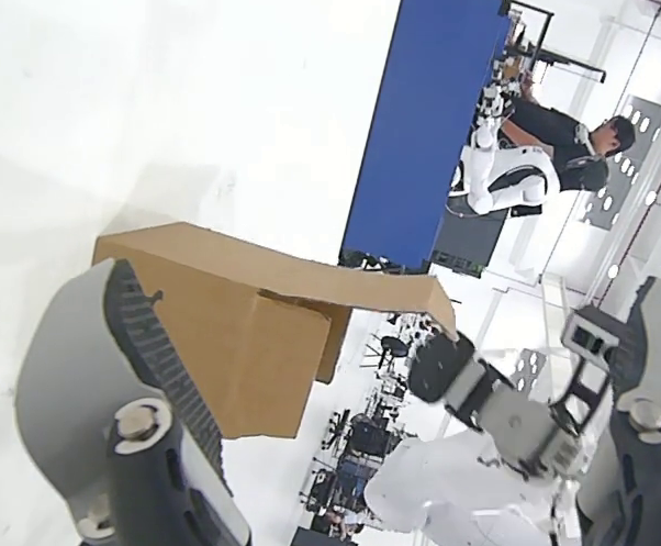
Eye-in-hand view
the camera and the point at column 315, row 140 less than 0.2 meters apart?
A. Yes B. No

B

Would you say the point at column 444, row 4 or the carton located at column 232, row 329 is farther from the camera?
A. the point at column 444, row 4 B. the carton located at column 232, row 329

A

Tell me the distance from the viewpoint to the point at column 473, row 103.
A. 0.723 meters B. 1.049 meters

B

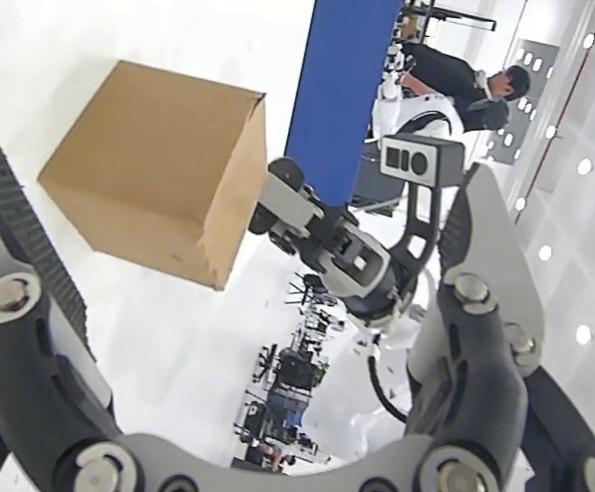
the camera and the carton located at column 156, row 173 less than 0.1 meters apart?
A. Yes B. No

B

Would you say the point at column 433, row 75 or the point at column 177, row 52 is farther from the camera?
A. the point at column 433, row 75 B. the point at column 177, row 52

A

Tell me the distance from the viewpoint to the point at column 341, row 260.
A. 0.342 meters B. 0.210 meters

A

